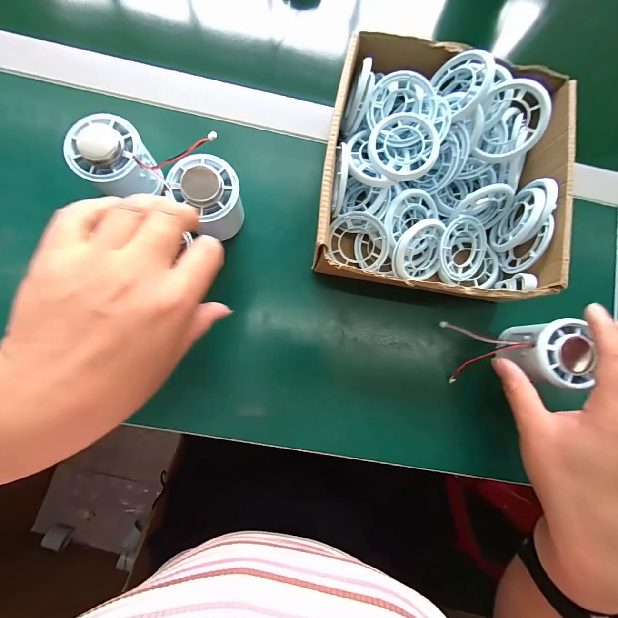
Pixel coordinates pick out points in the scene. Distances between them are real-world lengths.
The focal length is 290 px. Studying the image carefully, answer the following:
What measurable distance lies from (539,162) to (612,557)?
0.995 feet

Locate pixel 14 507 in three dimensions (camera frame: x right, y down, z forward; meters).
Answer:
(-0.626, 0.422, 0.624)

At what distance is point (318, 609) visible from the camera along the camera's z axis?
0.606 ft

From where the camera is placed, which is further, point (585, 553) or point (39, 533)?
point (39, 533)

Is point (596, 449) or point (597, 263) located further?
point (597, 263)

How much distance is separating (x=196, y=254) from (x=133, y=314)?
0.160 feet

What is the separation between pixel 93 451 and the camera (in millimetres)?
864

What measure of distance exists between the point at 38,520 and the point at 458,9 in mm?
1740

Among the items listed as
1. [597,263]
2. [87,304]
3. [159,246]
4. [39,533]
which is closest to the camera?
[87,304]

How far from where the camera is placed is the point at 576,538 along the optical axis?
193 mm

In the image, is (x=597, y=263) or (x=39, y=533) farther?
(x=39, y=533)

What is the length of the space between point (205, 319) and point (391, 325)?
0.170 meters

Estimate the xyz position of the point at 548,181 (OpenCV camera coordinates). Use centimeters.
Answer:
(19.9, -10.6, 24.4)

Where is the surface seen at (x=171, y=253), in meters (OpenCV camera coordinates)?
(-0.077, -0.031, 0.165)

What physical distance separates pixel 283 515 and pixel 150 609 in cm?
36.1

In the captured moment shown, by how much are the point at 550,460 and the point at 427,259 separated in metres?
0.179

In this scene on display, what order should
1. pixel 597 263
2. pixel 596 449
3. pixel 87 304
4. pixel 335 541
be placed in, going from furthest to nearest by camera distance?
pixel 335 541 → pixel 597 263 → pixel 596 449 → pixel 87 304

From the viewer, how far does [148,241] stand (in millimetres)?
157

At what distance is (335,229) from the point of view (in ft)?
0.877

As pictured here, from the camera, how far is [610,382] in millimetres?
195

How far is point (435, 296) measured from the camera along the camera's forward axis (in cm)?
32.0

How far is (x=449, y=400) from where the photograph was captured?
285 millimetres

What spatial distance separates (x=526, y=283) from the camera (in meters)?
0.243
